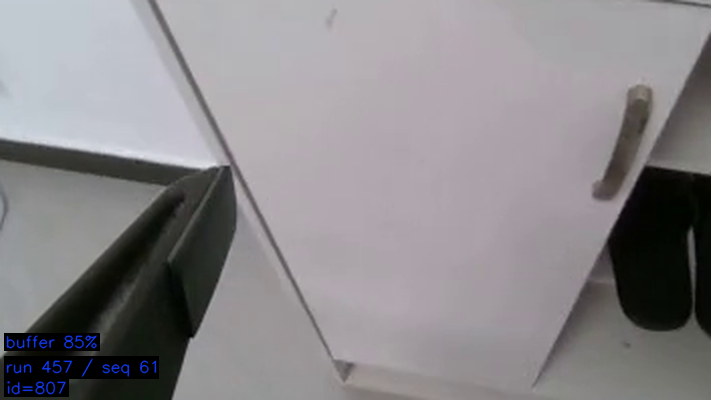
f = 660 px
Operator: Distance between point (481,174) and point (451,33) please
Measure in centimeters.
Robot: ~11.6 cm.
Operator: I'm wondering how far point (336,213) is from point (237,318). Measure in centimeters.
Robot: ~59.6 cm.
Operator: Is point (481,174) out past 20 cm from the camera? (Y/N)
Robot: Y.
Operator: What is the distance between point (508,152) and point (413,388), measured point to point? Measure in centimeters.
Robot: ~63.6 cm.
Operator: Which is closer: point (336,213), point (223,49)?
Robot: Point (223,49).
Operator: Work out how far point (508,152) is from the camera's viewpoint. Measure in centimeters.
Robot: ~37.3 cm.
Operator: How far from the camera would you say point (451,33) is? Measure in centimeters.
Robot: ~30.6 cm.
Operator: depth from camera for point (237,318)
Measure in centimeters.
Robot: ~103.2 cm.
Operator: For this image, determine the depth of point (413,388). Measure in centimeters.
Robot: ~93.5 cm.
